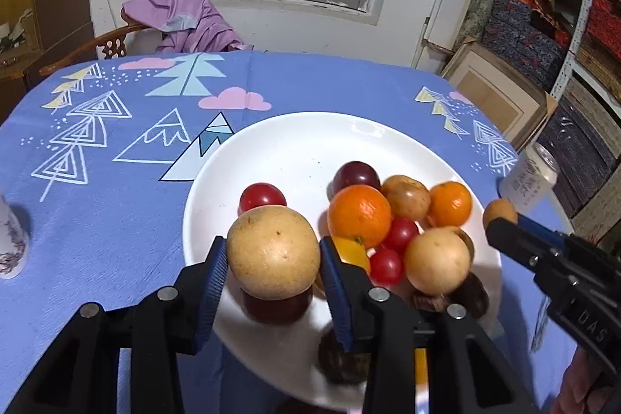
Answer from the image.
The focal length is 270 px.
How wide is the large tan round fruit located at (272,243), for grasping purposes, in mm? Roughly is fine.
39 mm

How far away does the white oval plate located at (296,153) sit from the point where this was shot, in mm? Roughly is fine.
244 mm

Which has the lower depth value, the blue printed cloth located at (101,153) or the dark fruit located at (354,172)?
the dark fruit

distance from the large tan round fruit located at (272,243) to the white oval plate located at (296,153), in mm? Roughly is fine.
150 mm

